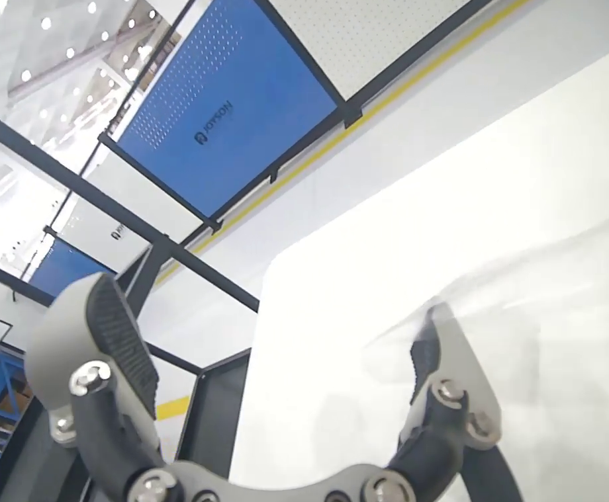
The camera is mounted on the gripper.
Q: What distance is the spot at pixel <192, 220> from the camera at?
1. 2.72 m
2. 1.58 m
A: 1.
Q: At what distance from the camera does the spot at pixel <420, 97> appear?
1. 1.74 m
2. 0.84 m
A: 1.
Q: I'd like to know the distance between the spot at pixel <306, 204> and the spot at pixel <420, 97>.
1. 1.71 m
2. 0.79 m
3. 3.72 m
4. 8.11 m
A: 2.
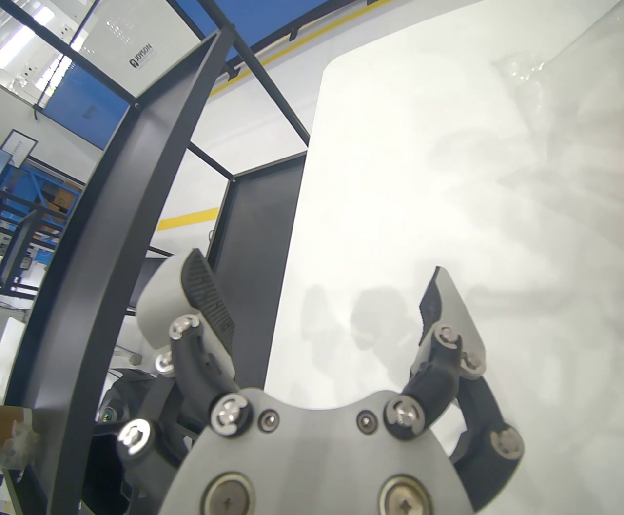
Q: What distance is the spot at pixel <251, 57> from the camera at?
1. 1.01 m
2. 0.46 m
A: 2.
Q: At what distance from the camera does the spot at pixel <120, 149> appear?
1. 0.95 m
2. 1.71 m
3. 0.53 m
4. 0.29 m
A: 3.
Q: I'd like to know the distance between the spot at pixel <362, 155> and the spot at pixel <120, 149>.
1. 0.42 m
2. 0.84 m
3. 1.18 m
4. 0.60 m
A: 4.
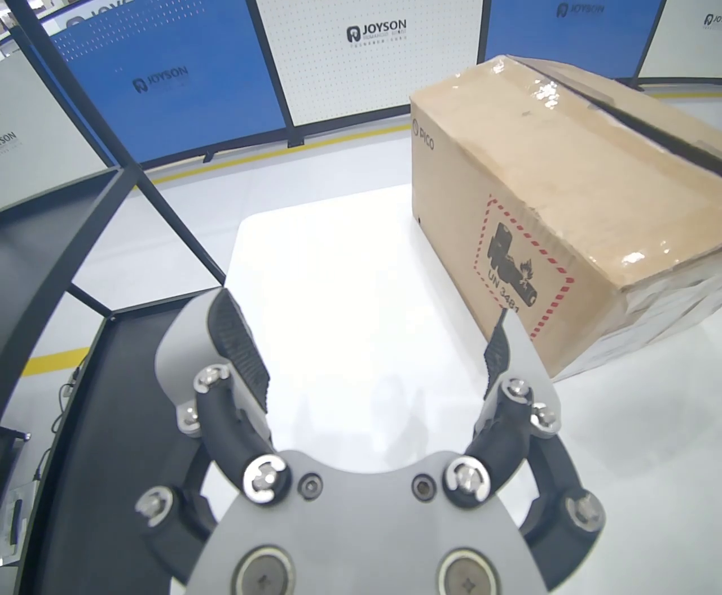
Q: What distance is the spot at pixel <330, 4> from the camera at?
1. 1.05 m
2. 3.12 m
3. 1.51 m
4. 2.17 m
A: 3.
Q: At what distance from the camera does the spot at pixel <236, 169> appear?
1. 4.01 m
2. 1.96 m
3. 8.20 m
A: 2.
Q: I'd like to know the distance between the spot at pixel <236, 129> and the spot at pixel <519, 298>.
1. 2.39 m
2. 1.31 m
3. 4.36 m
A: 1.
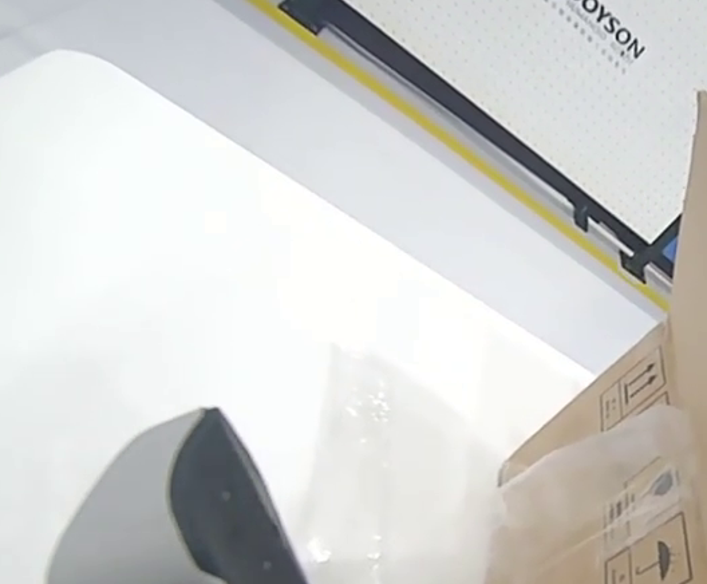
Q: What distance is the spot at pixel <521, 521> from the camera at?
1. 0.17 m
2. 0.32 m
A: 2.
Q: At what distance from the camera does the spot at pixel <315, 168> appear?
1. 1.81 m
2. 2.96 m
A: 1.
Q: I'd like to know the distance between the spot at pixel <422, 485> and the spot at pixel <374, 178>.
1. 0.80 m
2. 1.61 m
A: 2.
